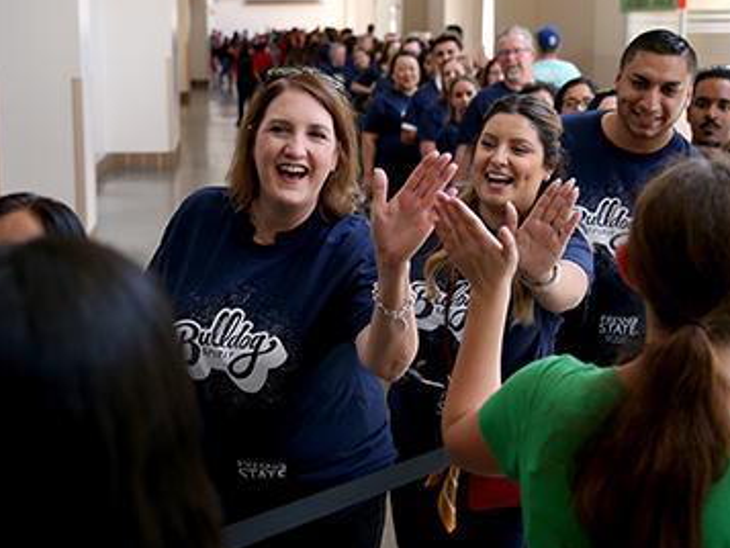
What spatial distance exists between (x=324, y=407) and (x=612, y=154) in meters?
1.49

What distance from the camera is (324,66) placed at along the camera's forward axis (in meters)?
14.3

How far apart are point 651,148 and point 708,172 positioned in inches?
77.1

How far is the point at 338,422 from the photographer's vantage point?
86.6 inches

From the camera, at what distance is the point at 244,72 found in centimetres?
2056

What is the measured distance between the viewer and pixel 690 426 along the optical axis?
125 centimetres

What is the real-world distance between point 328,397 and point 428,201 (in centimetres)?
56

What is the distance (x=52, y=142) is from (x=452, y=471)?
6555mm

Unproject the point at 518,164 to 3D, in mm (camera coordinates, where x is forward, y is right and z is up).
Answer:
(2773, 409, 293)

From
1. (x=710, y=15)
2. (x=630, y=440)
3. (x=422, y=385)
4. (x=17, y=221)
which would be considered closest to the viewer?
(x=630, y=440)

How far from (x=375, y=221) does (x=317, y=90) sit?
56 cm

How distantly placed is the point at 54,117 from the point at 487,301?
7.16 metres

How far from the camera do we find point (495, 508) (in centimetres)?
253

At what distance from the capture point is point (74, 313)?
814mm

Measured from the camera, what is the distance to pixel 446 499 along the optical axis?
246cm

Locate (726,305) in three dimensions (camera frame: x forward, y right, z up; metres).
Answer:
(1.29, 0.44, -0.04)

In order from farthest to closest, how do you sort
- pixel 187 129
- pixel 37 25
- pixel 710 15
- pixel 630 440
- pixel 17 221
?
1. pixel 187 129
2. pixel 710 15
3. pixel 37 25
4. pixel 17 221
5. pixel 630 440

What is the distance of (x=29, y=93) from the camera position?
8090 mm

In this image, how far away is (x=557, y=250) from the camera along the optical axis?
2.04 meters

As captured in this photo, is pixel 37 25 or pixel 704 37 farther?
pixel 704 37

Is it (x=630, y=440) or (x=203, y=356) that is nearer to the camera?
(x=630, y=440)

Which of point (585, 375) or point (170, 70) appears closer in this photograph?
point (585, 375)

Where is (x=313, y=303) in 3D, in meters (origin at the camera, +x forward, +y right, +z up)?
(2.14, -0.11, -0.06)
